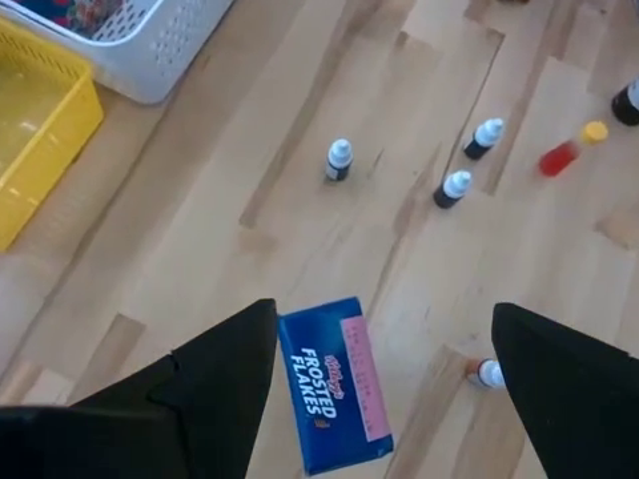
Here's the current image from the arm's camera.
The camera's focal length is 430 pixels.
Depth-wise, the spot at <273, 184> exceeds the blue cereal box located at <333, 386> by 15.2 centimetres.
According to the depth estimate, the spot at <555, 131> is 36.5 centimetres from the camera.
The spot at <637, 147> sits 36.5 centimetres from the camera.
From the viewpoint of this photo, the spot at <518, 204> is 34.7 centimetres away.
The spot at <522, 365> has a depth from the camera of 8.9 centimetres.
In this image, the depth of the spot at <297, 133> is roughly 35.4 centimetres.
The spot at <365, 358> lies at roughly 19.5 centimetres from the camera.
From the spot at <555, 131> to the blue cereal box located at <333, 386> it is 31.1 centimetres.
